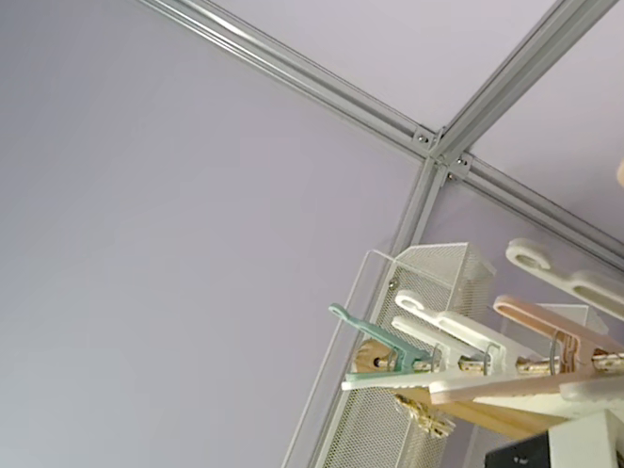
1. Checking: how far is the point at <166, 110> from my camera right now in millimetres? A rough figure will do.
838 mm
2. Please tell me the depth of the point at <319, 106> as seen from the camera. In millimetres, please. A rough figure will do.
877 mm
3. Give the depth of the point at <431, 118> relative to the camera. In millimetres, please. A rough figure will do.
844 mm
4. In the actual world, the point at <223, 155> is how far from the point at <319, 106> in millimetres? A rough figure will do.
140 mm
5. distance the point at <265, 415> and the point at <146, 57>
In millimetres, please. A rough figure will do.
422 mm
6. Is the point at <223, 155> at less than 1000 mm from the camera? Answer yes or no.
yes
